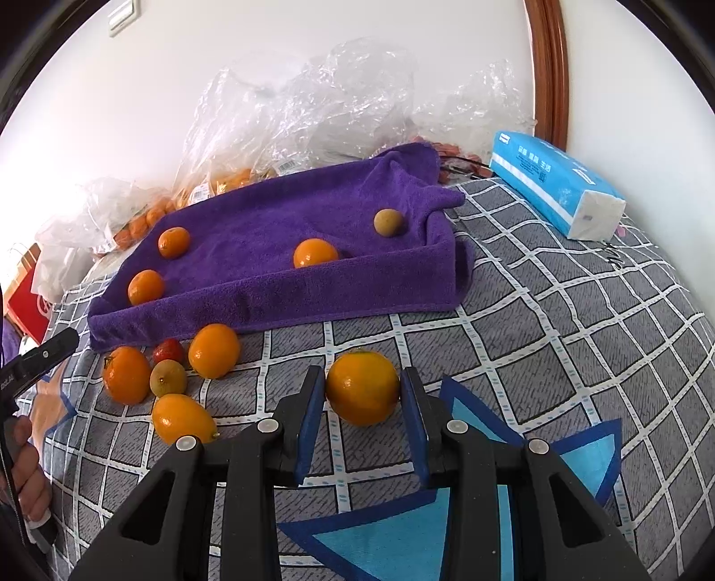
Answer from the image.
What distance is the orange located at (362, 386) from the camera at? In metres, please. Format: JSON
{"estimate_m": 0.105}
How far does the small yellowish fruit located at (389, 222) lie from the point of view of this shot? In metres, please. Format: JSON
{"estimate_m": 0.219}
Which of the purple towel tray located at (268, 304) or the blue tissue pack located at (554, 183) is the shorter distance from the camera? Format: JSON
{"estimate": "purple towel tray"}
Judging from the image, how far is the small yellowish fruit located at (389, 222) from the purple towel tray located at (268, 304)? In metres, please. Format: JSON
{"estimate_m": 0.118}
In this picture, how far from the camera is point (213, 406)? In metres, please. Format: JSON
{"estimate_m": 0.140}
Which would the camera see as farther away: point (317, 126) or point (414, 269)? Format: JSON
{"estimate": "point (317, 126)"}
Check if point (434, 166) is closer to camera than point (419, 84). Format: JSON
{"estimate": true}
